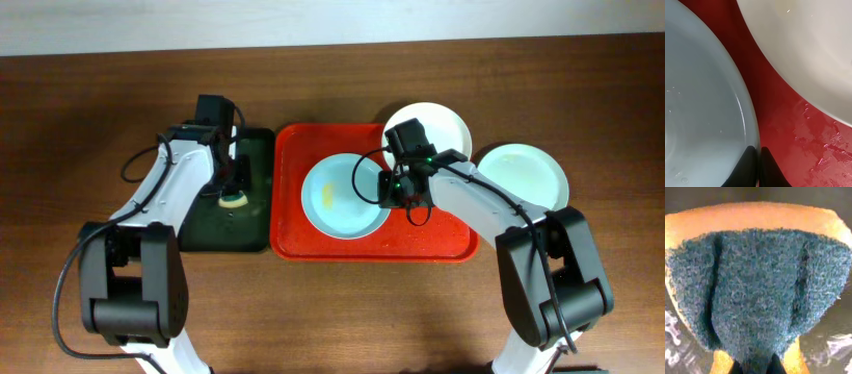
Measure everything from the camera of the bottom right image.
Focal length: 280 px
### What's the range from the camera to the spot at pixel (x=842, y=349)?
13.9 cm

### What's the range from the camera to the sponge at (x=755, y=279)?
8.2 cm

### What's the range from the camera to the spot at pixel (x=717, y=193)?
11.8 cm

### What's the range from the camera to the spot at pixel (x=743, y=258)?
8.1 cm

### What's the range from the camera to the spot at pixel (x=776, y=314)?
8.5 cm

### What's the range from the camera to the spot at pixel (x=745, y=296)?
8.3 cm

